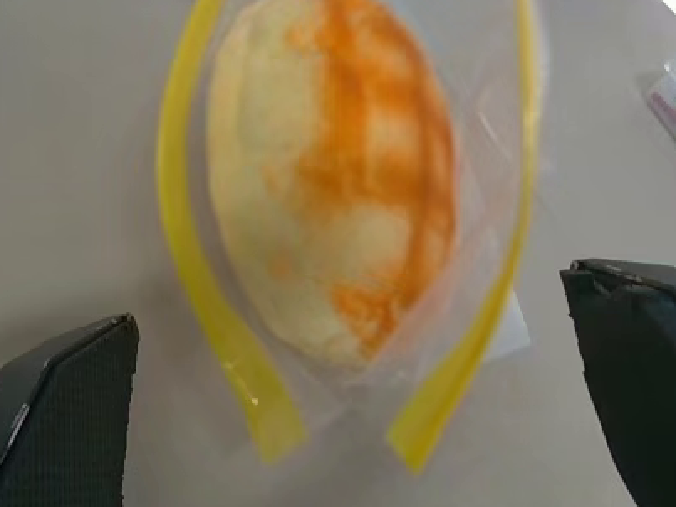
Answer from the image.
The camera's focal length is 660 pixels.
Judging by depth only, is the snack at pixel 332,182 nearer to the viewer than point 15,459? no
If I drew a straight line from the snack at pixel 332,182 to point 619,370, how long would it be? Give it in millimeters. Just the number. 72
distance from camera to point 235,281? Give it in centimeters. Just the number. 16.9
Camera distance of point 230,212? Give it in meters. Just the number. 0.147
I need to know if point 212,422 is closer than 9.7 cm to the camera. no
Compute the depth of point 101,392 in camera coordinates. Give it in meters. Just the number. 0.087
